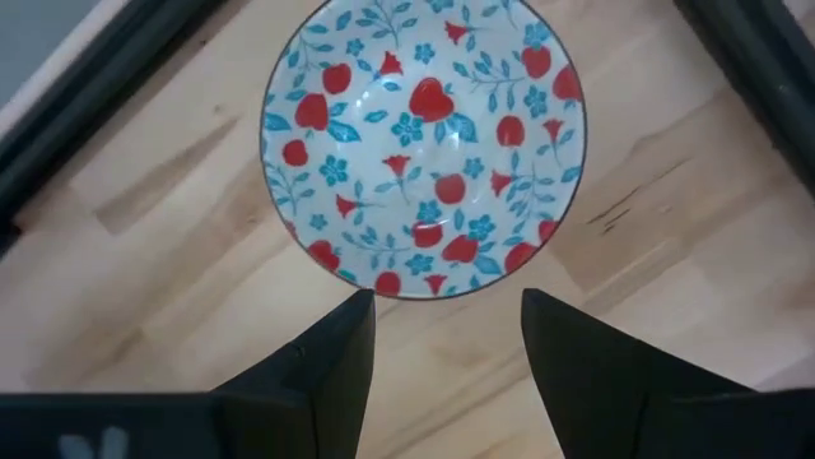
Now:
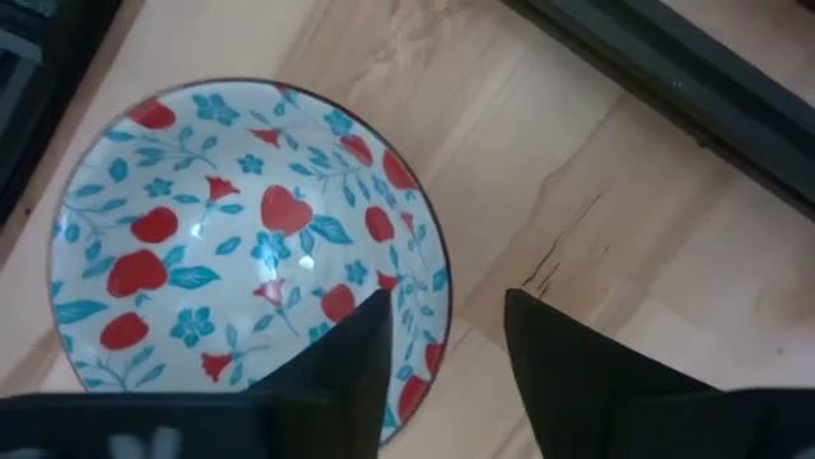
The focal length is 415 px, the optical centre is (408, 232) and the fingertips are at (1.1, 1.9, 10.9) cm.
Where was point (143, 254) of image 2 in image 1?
[320, 98]
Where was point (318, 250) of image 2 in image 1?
[446, 141]
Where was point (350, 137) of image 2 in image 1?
[538, 48]
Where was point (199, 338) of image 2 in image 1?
[336, 182]
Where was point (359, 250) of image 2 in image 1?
[482, 150]
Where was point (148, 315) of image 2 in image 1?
[309, 148]
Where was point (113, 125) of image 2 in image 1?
out of view
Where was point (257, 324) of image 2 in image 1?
[379, 187]
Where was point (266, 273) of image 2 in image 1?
[398, 148]
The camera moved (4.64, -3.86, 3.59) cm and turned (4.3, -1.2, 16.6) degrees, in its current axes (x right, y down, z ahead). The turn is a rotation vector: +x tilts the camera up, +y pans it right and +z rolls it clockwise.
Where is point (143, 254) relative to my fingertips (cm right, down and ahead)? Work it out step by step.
Same point in image 1: (320, 98)
Lens distortion: small
Without the rotation = (320, 98) rotated by (-4.3, 1.2, -16.6) degrees = (301, 160)
Shift in x = 301 − 143 = 158 px
Pixels from centre = 301 − 408 = -107 px
Depth = (focal length × move right − pixels from centre × move ahead) / shift = (415 × 4.64 − (-107) × 3.59) / 158 = (1925.6 − (-384.13)) / 158 = 2309.73 / 158 = 14.6 cm
Right of the camera ≈ -9.5 cm
Down from the camera ≈ 0.8 cm
Offset = (right, down, depth) − fingertips = (-9.5, 0.8, 14.6) − (1.1, 1.9, 10.9) = (-10.6, -1.1, 3.7) cm
If I closed now, would that point be between the fingertips? no
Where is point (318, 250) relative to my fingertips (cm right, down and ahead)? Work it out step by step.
Same point in image 1: (446, 141)
Lens distortion: small
Without the rotation = (446, 141) rotated by (-4.3, 1.2, -16.6) degrees = (431, 164)
Shift in x = 431 − 318 = 113 px
Pixels from centre = 431 − 408 = 23 px
Depth = (focal length × move right − pixels from centre × move ahead) / shift = (415 × 4.64 − 23 × 3.59) / 113 = (1925.6 − 82.57) / 113 = 1843.03 / 113 = 16.3 cm
Right of the camera = (x − centre x) × depth / focal length = (318 − 408) × 16.3 / 415 = -3.5 cm
Down from the camera = (y − centre y) × depth / focal length = (250 − 232) × 16.3 / 415 = 0.7 cm
Offset = (right, down, depth) − fingertips = (-3.5, 0.7, 16.3) − (1.1, 1.9, 10.9) = (-4.6, -1.2, 5.4) cm
If I closed now, would that point be between the fingertips? no
